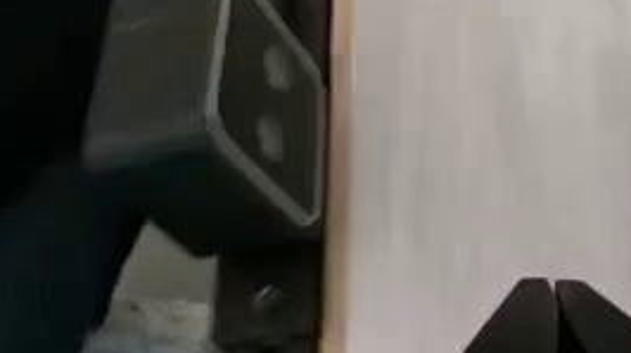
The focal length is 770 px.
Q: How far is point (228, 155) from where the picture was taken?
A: About 15.2 cm.
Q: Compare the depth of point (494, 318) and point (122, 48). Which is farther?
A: The farther one is point (122, 48).
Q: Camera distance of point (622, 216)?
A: Its depth is about 16.6 cm.
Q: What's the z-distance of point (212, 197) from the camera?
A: Point (212, 197) sits about 16.1 cm away.
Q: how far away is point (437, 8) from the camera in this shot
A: Around 22.0 cm.
